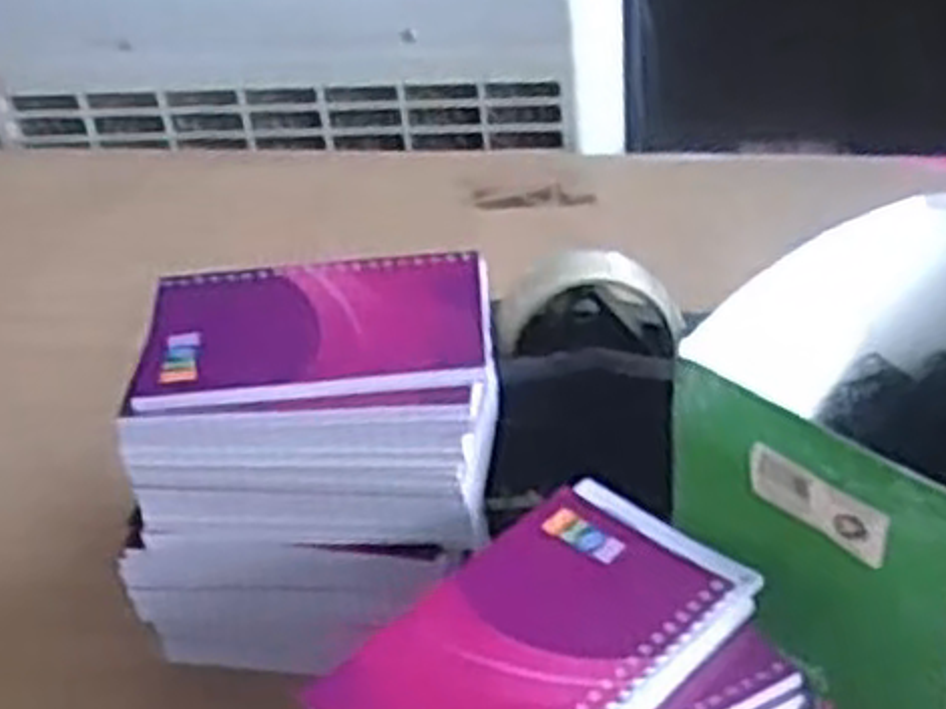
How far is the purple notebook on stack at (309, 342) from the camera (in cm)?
54.3
